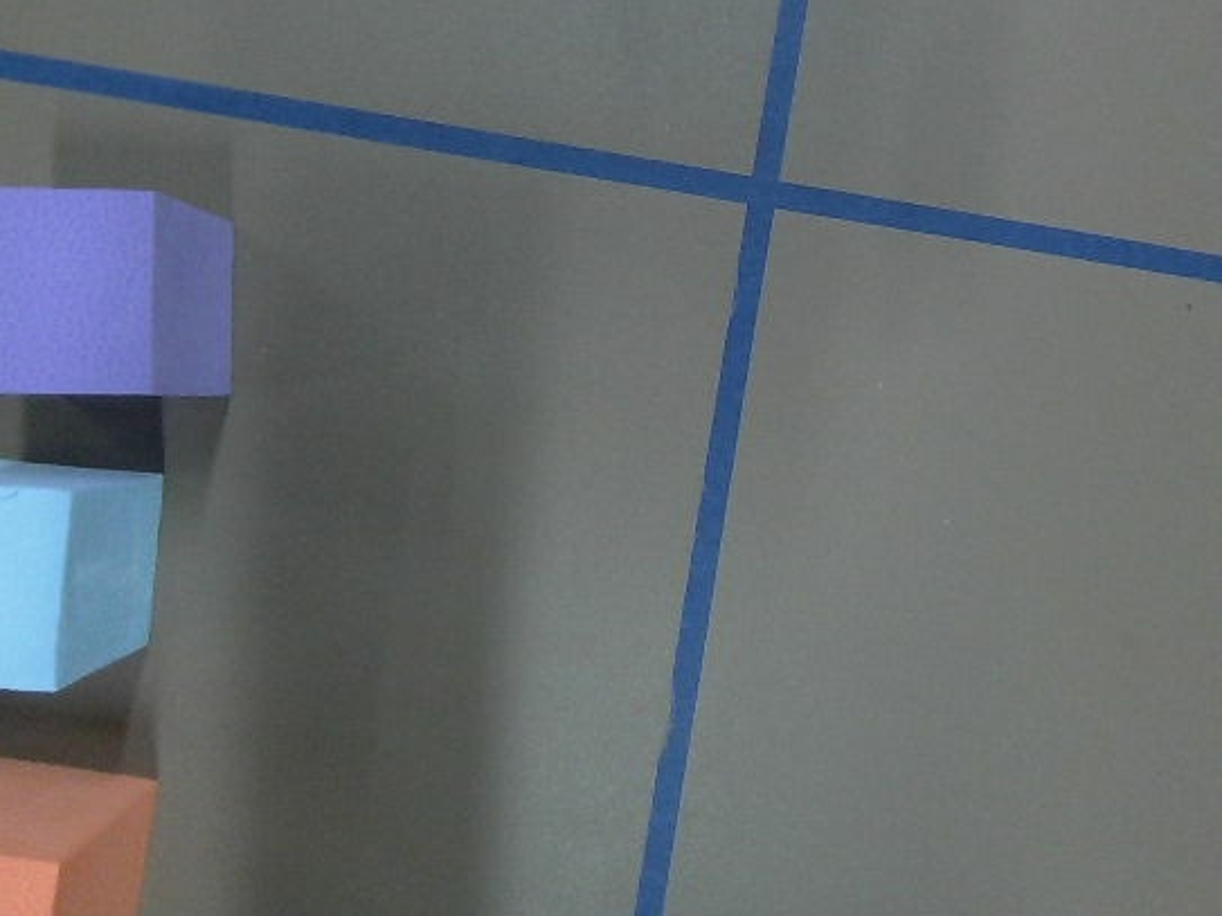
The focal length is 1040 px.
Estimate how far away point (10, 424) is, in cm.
36.6
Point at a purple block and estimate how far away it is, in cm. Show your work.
Location: (95, 284)
Edges: (108, 190), (108, 394)
Span in pixels = 394 - 190 = 204 px
True span ≈ 6.1 cm
Distance from the camera = focal length × true span / span in pixels = 1040 × 6.1 / 204 = 31.1 cm
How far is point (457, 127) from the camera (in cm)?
37.6
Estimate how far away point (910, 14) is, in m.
0.387
